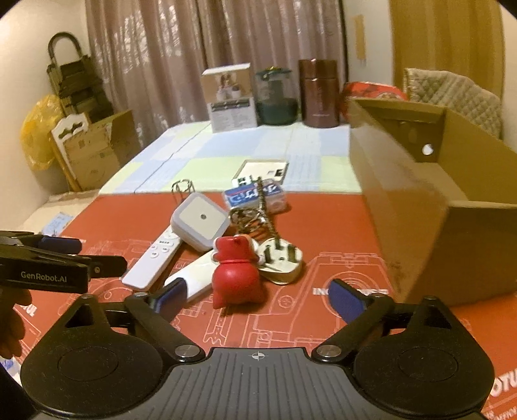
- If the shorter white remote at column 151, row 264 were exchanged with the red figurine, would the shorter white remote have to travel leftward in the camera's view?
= no
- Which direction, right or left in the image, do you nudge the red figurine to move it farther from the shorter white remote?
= right
